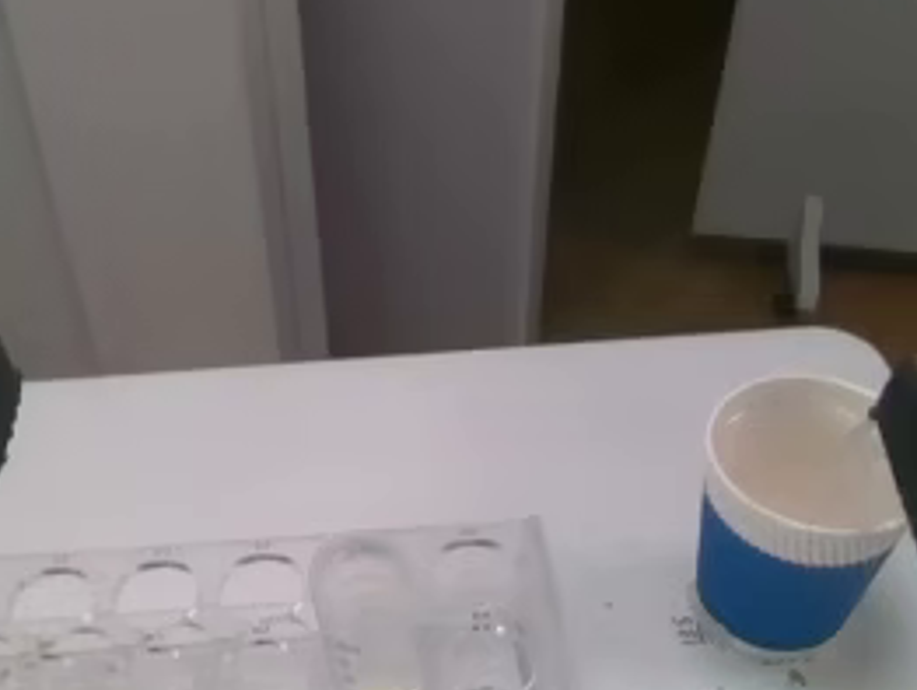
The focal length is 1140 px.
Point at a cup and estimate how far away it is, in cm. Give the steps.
Position in the image: (799, 488)
Endpoints: (801, 376), (801, 653)
Apparent span = 653 − 376 = 277 px
True span ≈ 10.4 cm
Depth = focal length × true span / apparent span = 1140 × 10.4 / 277 = 42.8 cm
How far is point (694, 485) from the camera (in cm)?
50.2
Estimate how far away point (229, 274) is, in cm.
120.3
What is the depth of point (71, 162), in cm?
128.6
